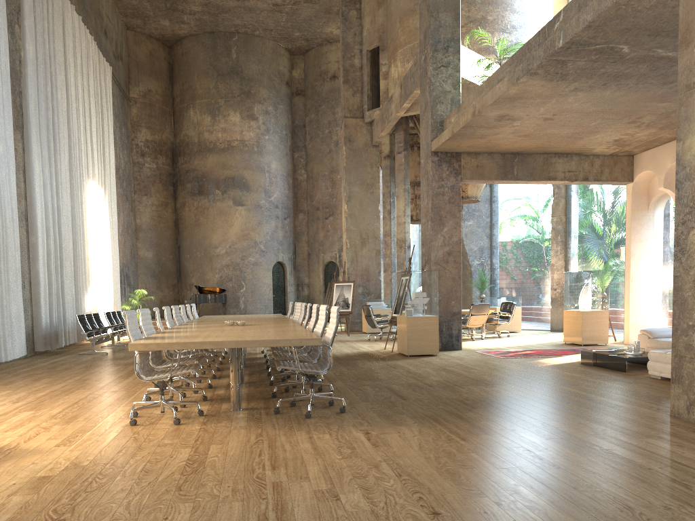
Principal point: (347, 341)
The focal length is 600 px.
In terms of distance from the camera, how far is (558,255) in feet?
54.5

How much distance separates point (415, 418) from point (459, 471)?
1645mm

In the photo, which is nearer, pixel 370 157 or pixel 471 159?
pixel 471 159

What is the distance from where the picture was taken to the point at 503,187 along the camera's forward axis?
45.3 metres

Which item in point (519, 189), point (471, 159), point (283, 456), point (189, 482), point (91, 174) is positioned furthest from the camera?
point (519, 189)

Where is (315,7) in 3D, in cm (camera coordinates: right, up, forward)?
(-117, 1209, 2163)

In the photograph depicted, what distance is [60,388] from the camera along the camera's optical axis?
7.67m

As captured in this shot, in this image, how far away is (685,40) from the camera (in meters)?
4.97

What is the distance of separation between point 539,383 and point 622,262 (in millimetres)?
32081

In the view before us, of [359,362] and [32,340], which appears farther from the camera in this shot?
[32,340]

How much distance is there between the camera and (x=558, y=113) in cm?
916

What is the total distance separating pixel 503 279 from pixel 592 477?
3271cm

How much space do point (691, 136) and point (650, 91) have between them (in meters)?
3.97

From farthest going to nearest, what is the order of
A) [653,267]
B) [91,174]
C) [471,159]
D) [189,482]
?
[653,267] > [91,174] > [471,159] > [189,482]

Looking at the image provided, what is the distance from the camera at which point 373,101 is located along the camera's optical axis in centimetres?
1932

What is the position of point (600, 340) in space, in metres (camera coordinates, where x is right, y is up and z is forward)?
(5.21, 0.02, 12.29)

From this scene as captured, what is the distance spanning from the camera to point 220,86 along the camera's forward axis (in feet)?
77.4

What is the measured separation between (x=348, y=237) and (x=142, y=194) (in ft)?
33.5

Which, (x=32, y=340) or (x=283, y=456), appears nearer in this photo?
(x=283, y=456)

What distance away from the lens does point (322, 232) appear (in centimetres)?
2556

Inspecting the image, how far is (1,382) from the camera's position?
8.36 m

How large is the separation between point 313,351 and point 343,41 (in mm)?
14358

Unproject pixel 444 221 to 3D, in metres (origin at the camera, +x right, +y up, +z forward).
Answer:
(1.89, 2.33, 11.60)
